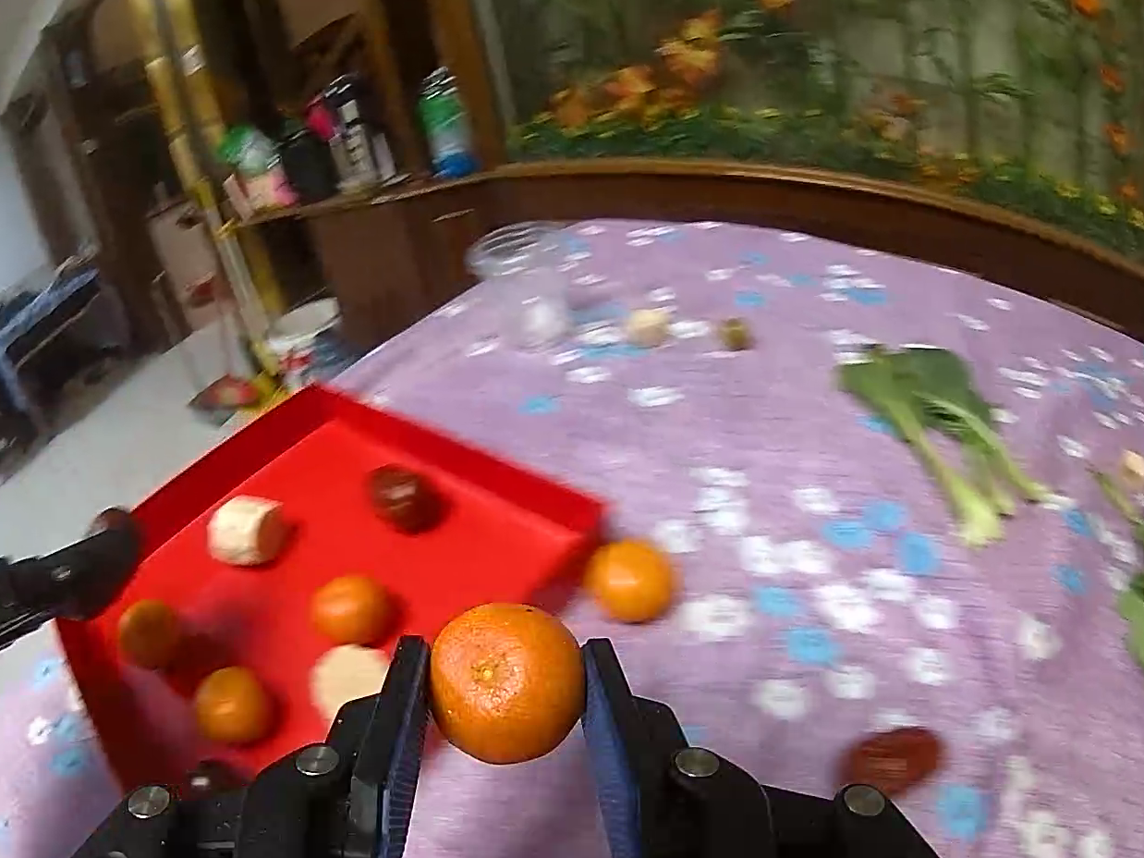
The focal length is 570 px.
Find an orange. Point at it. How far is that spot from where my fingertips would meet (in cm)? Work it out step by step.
Where the fingertips would meet: at (503, 661), depth ≈ 12.9 cm
Orange: at (508, 683), depth ≈ 10.2 cm
Forward = object depth − fingertip depth = 10.2 − 12.9 = -2.7 cm
Right of the fingertips ≈ 0.1 cm
Down from the fingertips ≈ -0.3 cm
Straight-line distance = √(forward² + right² + down²) = √((-2.7)² + 0.1² + (-0.3)²) = 2.7 cm
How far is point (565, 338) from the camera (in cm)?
43.7
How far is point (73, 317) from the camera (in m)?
2.672
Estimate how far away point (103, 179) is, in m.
2.422
